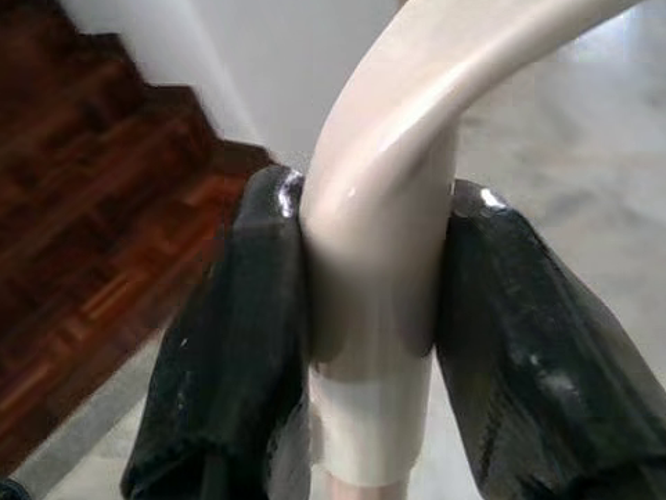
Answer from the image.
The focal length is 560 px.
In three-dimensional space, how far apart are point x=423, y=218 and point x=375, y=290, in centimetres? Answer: Roughly 1.2 cm in a straight line.
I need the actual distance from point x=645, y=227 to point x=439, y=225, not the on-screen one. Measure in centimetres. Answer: I get 103.8 cm.
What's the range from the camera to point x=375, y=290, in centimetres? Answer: I'd estimate 7.5 cm.
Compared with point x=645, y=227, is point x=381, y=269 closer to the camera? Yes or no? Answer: yes
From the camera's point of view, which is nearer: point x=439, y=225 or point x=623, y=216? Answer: Should be point x=439, y=225.
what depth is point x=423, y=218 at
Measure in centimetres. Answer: Around 7.0 cm.
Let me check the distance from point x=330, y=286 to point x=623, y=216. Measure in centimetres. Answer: I'd say 106.3 cm.
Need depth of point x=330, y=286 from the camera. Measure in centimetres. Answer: That's 7.5 cm.
